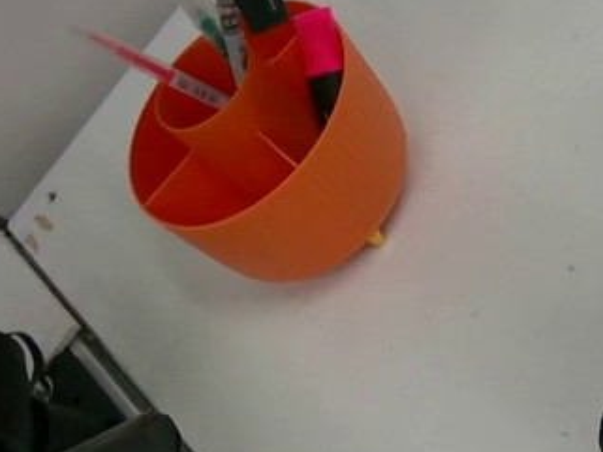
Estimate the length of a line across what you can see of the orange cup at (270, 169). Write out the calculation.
Actual size ≈ 14.7 cm
Edge pixels: (148, 212), (400, 124)
Size in the image = √((400 - 148)² + (212 - 124)²) = 267 px
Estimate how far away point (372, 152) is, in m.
0.395
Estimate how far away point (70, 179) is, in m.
0.614
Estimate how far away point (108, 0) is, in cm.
63.2
